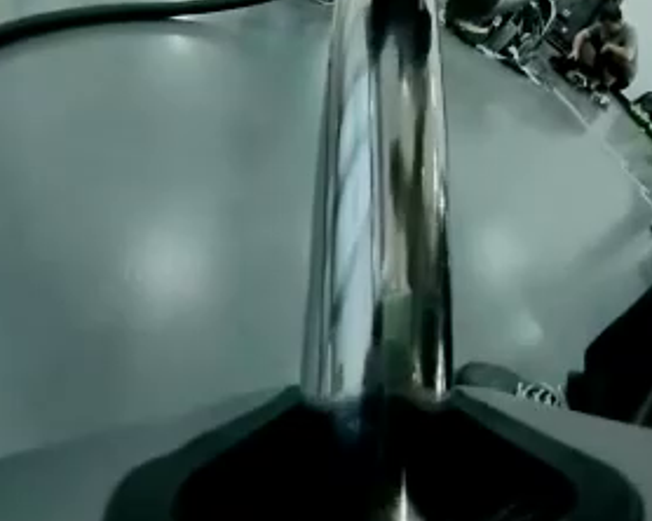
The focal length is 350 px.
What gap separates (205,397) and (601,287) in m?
0.88

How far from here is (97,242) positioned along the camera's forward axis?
1.304 feet

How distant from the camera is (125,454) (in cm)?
30.5

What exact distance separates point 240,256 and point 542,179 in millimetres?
933

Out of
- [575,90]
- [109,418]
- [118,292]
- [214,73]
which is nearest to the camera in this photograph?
[109,418]

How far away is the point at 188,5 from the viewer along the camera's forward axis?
66.9 centimetres

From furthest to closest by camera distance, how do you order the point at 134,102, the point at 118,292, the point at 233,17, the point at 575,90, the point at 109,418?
the point at 575,90 → the point at 233,17 → the point at 134,102 → the point at 118,292 → the point at 109,418

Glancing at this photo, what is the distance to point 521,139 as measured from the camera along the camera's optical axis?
1.04 m

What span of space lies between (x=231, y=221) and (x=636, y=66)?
3.74 meters

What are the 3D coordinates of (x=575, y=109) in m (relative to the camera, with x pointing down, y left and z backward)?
(-0.900, -1.520, -1.713)

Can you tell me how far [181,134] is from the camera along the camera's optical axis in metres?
0.53

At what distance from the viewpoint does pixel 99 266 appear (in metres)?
0.39

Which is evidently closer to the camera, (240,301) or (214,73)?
(240,301)

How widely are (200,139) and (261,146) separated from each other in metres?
0.10

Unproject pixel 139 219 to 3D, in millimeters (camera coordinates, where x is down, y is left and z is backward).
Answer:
(-48, 241, -433)

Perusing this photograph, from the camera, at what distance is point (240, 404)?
0.37 meters

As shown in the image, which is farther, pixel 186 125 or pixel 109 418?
pixel 186 125

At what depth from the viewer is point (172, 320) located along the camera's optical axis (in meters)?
0.39

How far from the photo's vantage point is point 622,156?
63.51 inches

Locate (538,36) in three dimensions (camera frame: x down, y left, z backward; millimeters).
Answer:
(-1218, -1155, -1491)

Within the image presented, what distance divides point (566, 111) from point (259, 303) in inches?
78.88

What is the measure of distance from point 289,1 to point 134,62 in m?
0.67

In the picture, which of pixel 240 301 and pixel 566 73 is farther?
pixel 566 73
